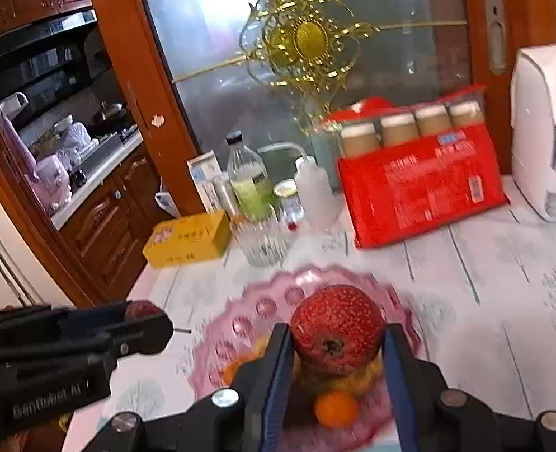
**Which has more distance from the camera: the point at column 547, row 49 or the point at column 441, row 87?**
point at column 441, row 87

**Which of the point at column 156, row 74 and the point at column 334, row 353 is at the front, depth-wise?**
point at column 334, row 353

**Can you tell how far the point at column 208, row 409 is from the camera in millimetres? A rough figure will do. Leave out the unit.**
75

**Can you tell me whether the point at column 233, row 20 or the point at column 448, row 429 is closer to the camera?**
point at column 448, row 429

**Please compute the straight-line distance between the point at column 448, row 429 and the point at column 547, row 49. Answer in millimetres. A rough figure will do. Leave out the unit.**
557

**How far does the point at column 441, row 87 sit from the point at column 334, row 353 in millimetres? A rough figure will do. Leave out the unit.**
655

